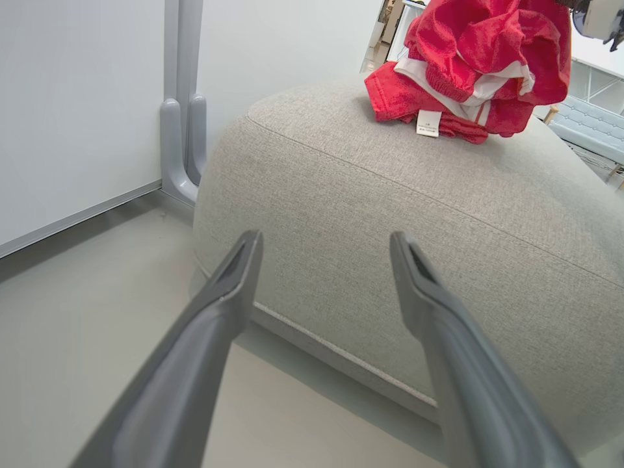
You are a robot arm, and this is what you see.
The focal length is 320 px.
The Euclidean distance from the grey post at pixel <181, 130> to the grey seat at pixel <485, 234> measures 21.3 inches.
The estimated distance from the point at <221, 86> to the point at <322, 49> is 18.6 inches.
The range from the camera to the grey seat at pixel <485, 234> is 11.1 inches.
